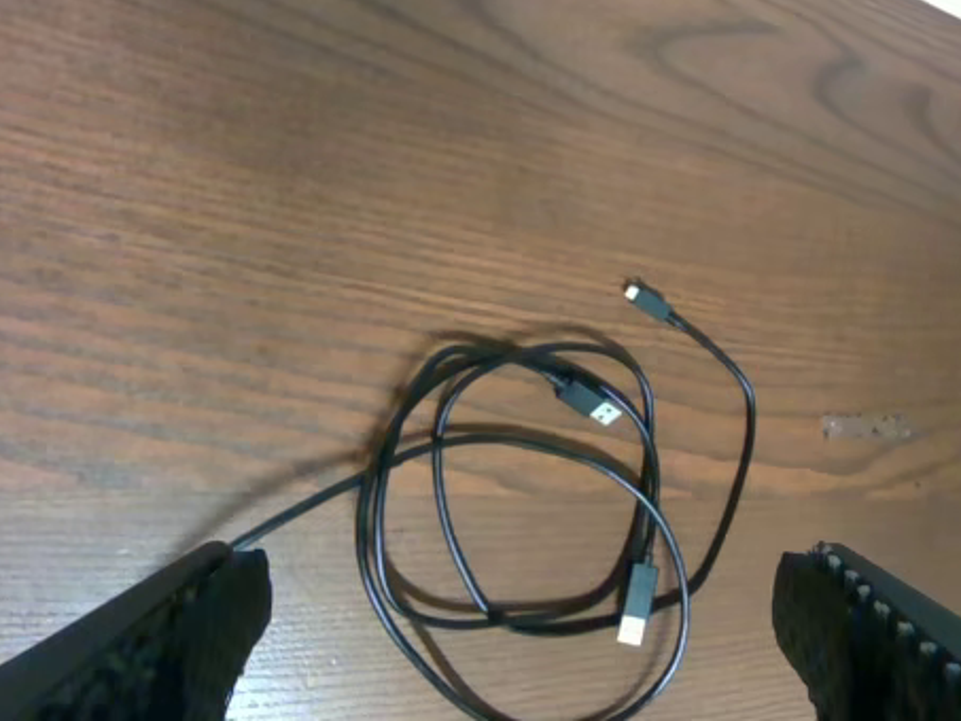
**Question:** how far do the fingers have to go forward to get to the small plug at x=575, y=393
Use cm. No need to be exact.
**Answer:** About 22 cm.

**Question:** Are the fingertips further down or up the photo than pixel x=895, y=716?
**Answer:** Up.

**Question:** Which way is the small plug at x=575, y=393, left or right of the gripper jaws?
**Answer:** Right.

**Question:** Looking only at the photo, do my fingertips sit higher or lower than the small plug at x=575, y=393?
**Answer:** Lower.

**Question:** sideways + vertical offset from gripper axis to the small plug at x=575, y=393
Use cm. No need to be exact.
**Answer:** 2 cm right; 10 cm down.

